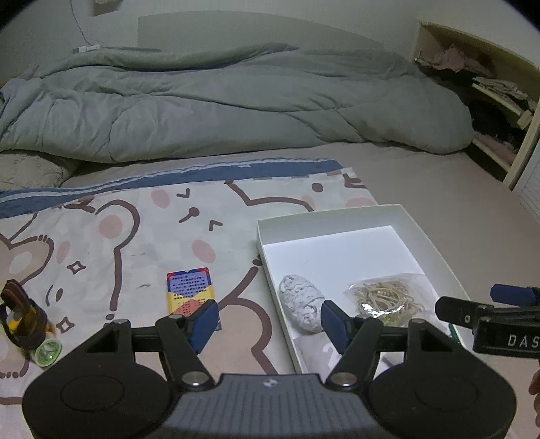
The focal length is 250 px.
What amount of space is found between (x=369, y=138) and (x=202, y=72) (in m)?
0.564

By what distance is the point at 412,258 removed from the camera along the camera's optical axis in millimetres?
392

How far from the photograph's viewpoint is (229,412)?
0.049 metres

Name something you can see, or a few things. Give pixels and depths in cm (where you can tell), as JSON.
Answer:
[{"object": "bear-print cloth", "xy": [101, 243], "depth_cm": 34.5}, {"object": "white shallow box", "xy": [349, 253], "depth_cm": 38.9}, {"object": "green cap", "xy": [48, 352]}, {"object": "colourful card box", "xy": [189, 297], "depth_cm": 29.9}, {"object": "rumpled grey duvet", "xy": [219, 101], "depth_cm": 55.3}, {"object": "grey-white rolled cloth", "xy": [300, 304], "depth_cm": 28.4}]

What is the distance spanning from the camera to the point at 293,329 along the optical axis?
296 millimetres

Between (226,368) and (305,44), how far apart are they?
1204 millimetres

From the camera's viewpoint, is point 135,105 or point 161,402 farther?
point 135,105

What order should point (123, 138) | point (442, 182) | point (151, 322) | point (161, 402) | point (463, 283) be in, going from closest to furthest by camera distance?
point (161, 402)
point (151, 322)
point (463, 283)
point (123, 138)
point (442, 182)

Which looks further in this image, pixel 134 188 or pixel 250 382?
pixel 134 188

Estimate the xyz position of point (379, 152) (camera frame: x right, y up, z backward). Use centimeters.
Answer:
(35.0, 29.8, -70.6)

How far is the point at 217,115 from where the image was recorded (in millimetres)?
551

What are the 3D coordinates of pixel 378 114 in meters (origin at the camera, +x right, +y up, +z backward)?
(0.345, 0.417, -0.665)

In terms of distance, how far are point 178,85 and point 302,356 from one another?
2.256ft

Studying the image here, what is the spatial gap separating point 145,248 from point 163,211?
75mm

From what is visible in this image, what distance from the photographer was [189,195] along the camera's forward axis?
1.372 feet

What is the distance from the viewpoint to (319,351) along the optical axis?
10.34 inches

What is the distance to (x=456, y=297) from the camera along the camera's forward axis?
0.304 metres

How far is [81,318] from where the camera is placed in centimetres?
26.5
